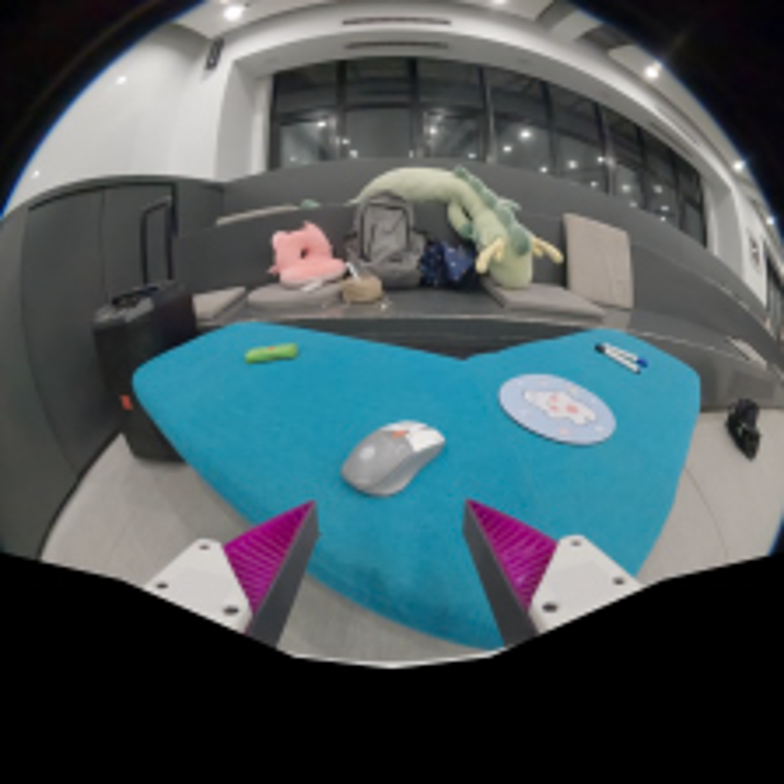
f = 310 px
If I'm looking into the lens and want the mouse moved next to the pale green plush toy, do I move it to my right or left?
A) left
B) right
A)

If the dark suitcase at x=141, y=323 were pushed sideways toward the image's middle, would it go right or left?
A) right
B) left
A)

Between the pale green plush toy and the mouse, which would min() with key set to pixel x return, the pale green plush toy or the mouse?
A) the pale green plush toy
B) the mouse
B)

